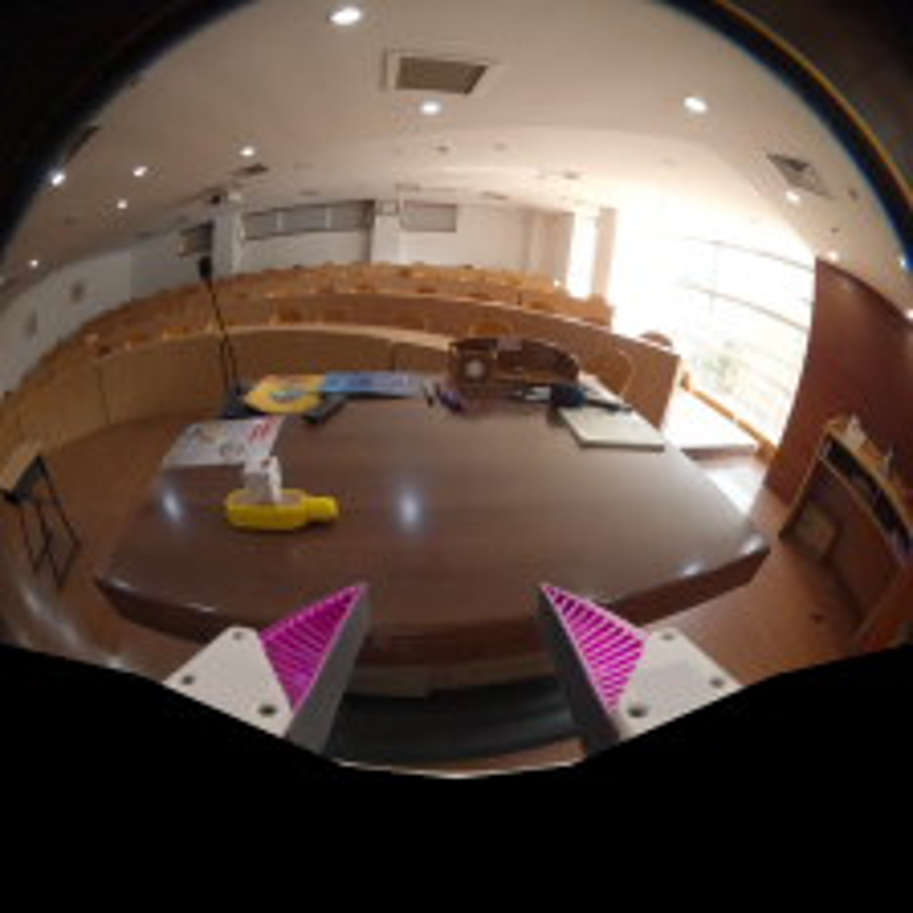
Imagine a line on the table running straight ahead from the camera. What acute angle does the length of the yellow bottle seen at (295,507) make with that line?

77°

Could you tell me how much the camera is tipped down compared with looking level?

31°

